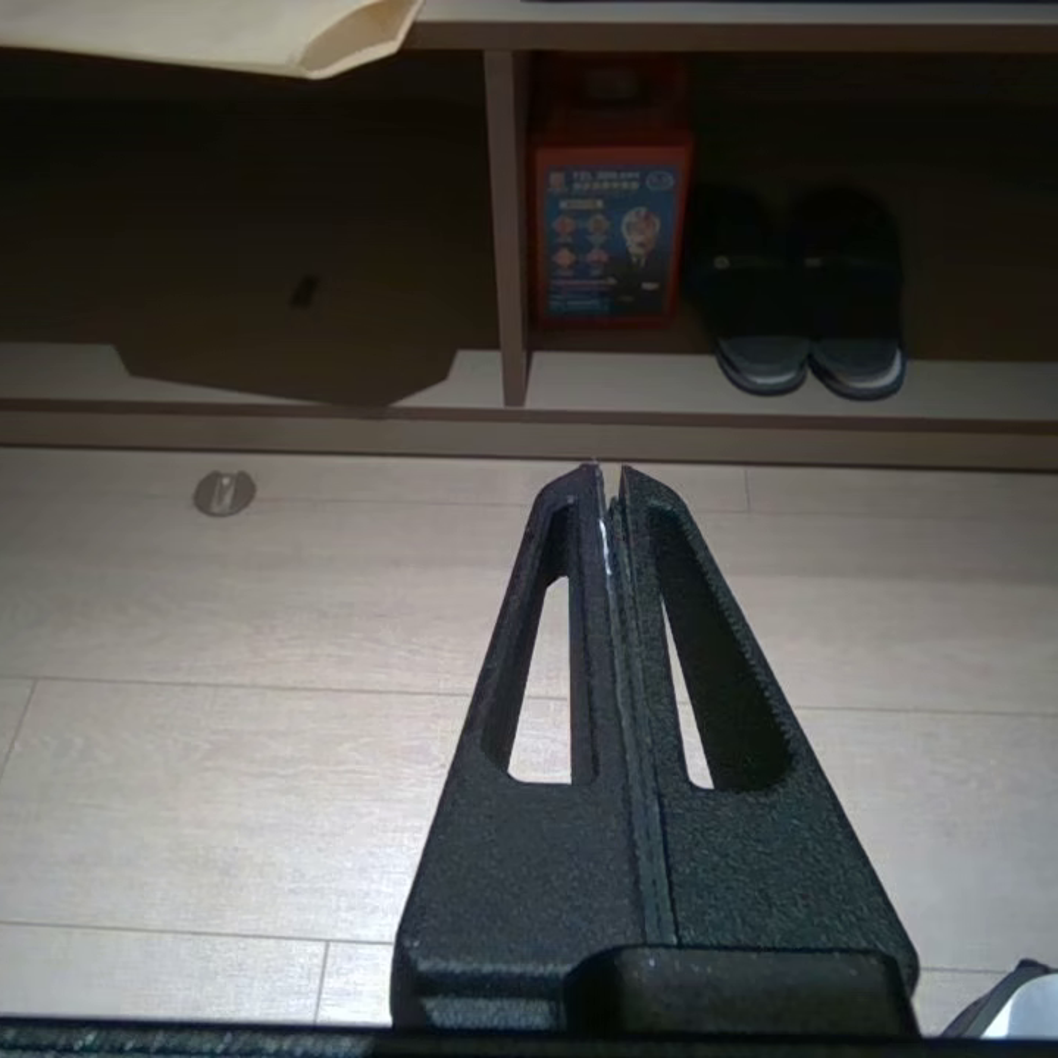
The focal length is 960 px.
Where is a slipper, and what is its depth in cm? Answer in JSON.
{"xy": [844, 232], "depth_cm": 94.3}
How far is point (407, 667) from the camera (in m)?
0.811
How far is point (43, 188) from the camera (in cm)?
107.1
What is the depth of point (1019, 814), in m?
0.730
